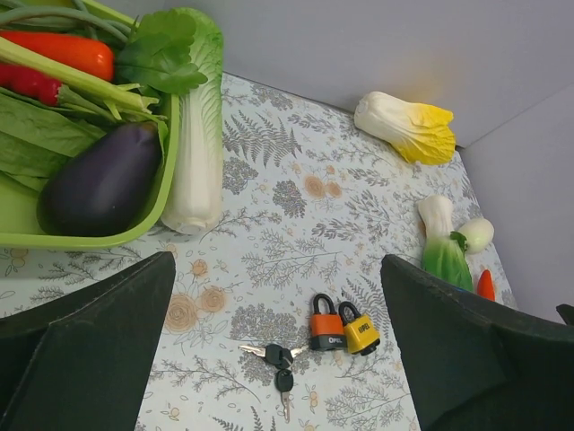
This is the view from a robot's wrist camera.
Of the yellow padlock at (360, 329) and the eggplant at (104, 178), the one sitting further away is the yellow padlock.
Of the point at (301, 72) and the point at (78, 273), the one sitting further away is the point at (301, 72).
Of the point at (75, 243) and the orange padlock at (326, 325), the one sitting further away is the orange padlock at (326, 325).
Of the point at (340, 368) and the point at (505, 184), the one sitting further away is the point at (505, 184).
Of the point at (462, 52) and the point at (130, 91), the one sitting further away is the point at (462, 52).
